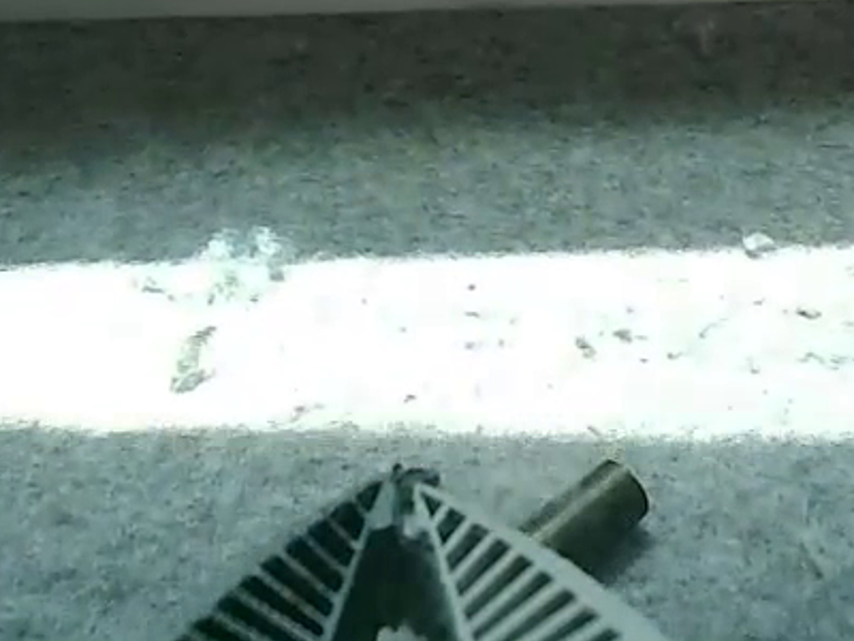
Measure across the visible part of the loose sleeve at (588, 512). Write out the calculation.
Real span ≈ 2.0 cm
Endpoints: (567, 491), (619, 544)
Span in pixels = √((619 - 567)² + (544 - 491)²) = 74 px
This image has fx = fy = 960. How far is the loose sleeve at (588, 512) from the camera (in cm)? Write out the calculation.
Depth = focal length · real span / span in pixels = 960 · 2.0 / 74 = 25.9 cm
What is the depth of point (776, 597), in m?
0.235
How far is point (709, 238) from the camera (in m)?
0.331
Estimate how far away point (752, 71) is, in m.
0.405
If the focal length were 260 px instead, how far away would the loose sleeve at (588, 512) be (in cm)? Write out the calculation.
Depth = focal length · real span / span in pixels = 260 · 2.0 / 74 = 7.0 cm
